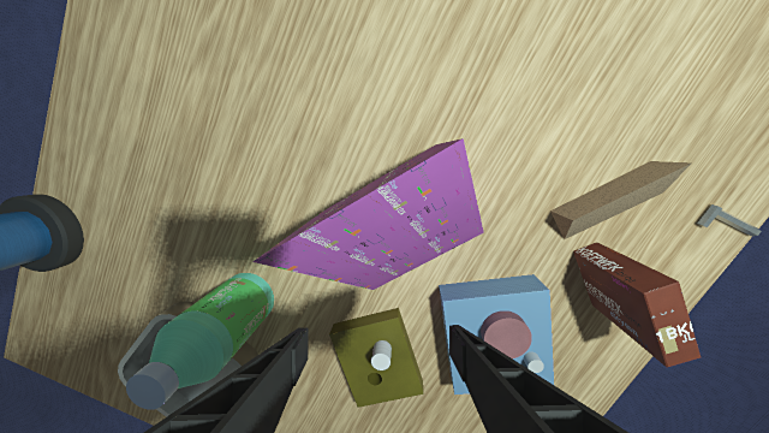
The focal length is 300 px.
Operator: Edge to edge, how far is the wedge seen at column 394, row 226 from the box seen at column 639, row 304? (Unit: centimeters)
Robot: 9.5
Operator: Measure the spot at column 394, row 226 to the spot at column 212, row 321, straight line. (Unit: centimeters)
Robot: 18.5
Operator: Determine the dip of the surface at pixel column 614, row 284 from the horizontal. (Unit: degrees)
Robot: 90
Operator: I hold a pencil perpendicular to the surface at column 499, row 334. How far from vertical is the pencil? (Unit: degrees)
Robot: 0
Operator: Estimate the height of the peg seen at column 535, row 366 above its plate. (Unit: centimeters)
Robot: 1.2
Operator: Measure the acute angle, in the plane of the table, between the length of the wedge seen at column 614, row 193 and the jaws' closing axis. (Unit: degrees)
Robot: 30
